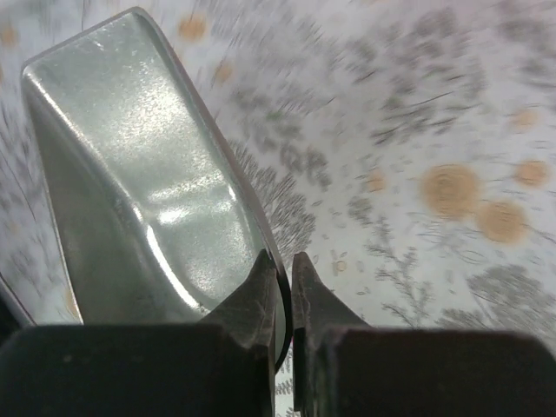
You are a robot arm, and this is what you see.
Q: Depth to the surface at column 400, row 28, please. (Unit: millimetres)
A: 267 millimetres.
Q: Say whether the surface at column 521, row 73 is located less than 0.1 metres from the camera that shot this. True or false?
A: False.
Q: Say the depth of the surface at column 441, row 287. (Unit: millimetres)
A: 262 millimetres.
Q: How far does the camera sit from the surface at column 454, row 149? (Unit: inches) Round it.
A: 10 inches.
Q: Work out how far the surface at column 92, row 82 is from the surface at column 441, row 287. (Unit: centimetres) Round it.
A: 24 centimetres.
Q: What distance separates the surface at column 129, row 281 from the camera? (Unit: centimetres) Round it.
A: 15 centimetres.
